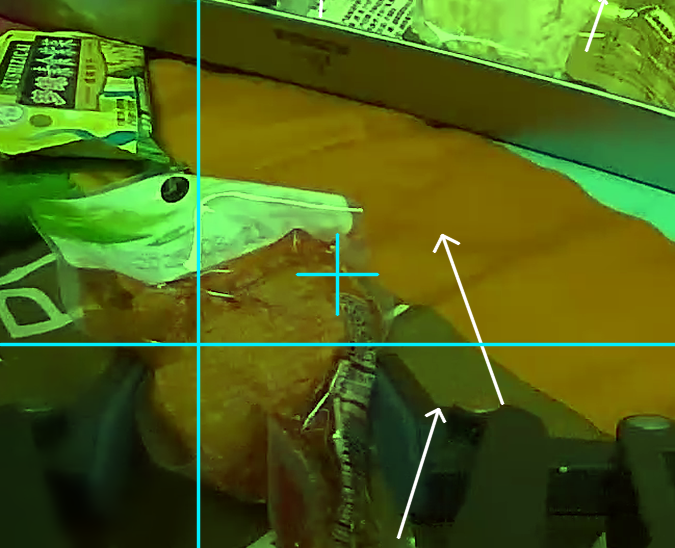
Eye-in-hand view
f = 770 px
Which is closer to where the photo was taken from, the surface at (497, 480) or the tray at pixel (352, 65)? surface at (497, 480)
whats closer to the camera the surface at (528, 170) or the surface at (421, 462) surface at (421, 462)
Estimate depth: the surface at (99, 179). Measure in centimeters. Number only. 19.7
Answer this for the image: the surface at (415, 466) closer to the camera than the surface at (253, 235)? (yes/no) Yes.
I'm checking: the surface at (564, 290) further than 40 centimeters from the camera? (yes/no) No.
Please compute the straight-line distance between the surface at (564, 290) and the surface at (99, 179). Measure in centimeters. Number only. 12.1
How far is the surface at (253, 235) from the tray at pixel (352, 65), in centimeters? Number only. 8.4
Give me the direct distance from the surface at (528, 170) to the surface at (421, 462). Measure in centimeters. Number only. 13.8
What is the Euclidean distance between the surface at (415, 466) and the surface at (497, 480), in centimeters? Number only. 2.1
